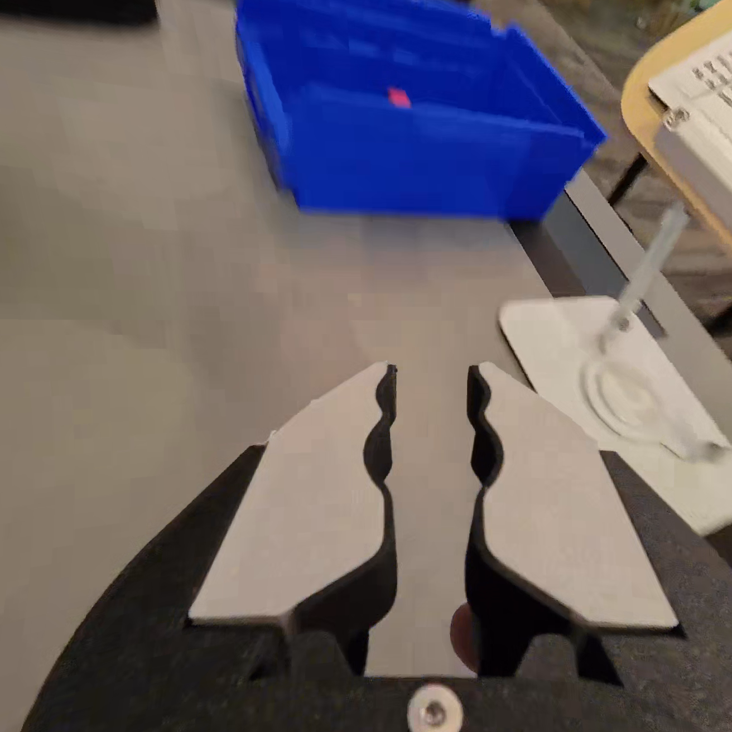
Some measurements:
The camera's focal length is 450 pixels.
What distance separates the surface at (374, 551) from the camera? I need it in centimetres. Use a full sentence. From the viewpoint of this photo, the surface at (374, 551) is 6.9 centimetres away.
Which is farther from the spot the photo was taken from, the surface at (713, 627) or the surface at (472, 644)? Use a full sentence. Between the surface at (713, 627) and the surface at (472, 644), the one lying at greater depth is the surface at (472, 644).
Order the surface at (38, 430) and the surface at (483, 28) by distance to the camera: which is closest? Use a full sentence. Of the surface at (38, 430) and the surface at (483, 28), the camera is closer to the surface at (38, 430).
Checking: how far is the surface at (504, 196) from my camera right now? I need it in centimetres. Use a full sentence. Measured from the camera, the surface at (504, 196) is 44.2 centimetres away.
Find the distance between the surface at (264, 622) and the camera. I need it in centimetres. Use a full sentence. The surface at (264, 622) appears at a camera distance of 6.2 centimetres.
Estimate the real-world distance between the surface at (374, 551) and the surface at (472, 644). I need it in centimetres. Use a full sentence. The surface at (472, 644) lies at a distance from the surface at (374, 551) of about 20.1 centimetres.
